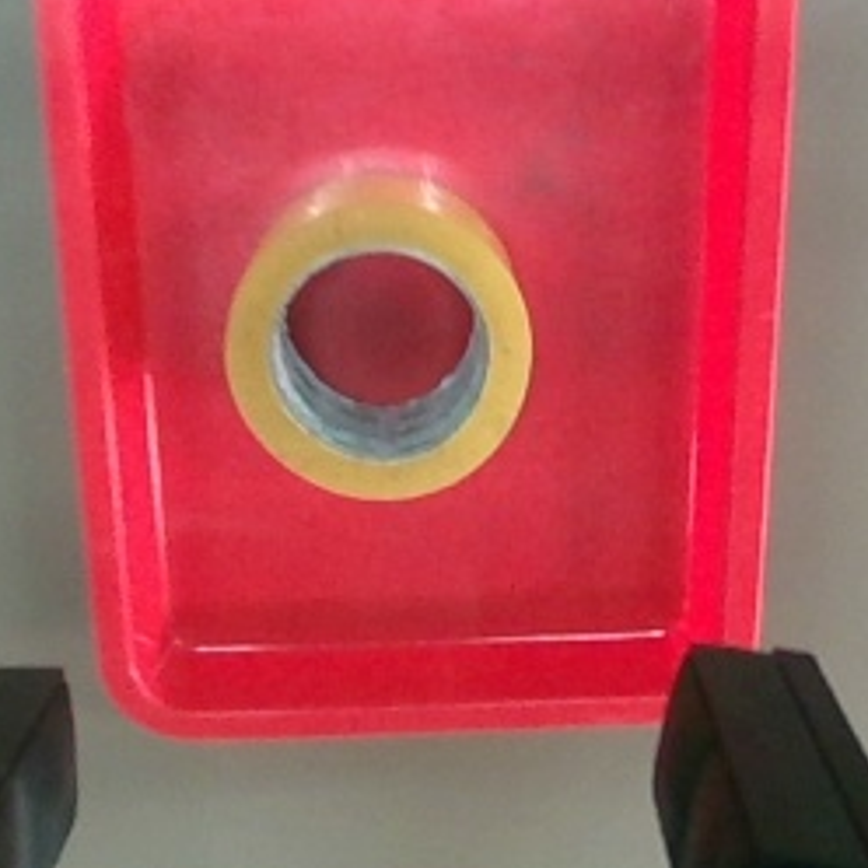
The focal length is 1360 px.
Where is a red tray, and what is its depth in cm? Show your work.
Pixel: (428, 152)
Opposite edges: (67, 313), (774, 307)
Size in pixels = √((774 − 67)² + (313 − 307)²) = 707 px
True size ≈ 26.3 cm
Distance from the camera = focal length × true size ÷ size in pixels = 1360 × 26.3 ÷ 707 = 50.6 cm
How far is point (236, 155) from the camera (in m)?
0.511
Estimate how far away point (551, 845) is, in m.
0.603
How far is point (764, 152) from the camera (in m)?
0.494
